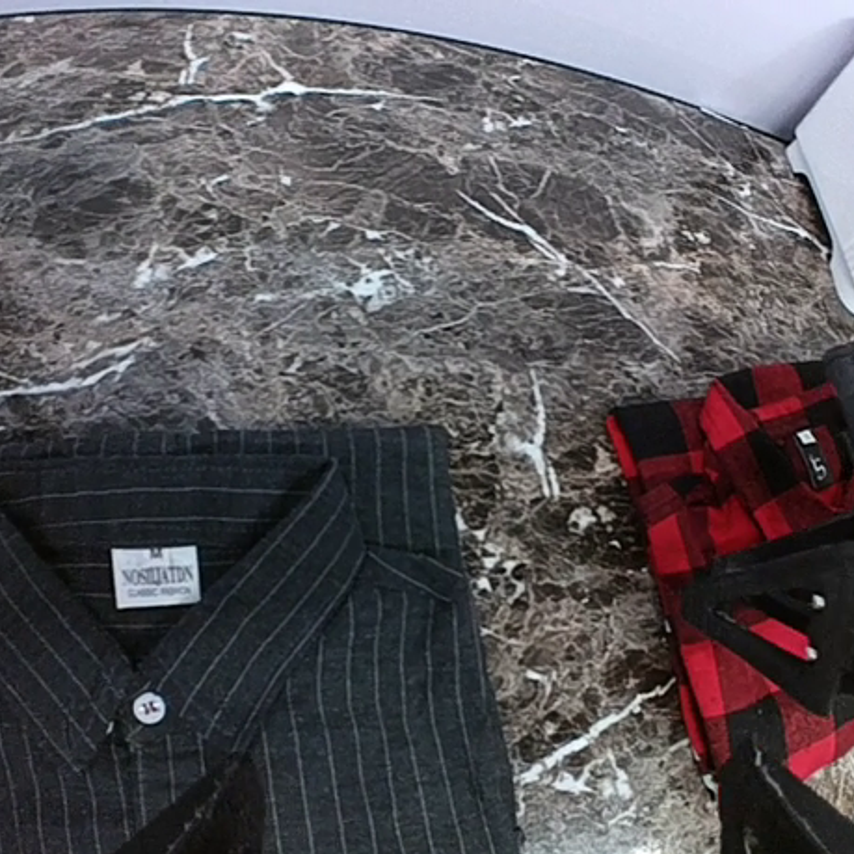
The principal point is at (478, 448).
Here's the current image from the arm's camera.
Input: Taking the camera as the origin, where is the small label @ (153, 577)? Express it as x, y, z in metres along x forward, y right, z up.
Output: (0.210, -0.119, -0.047)
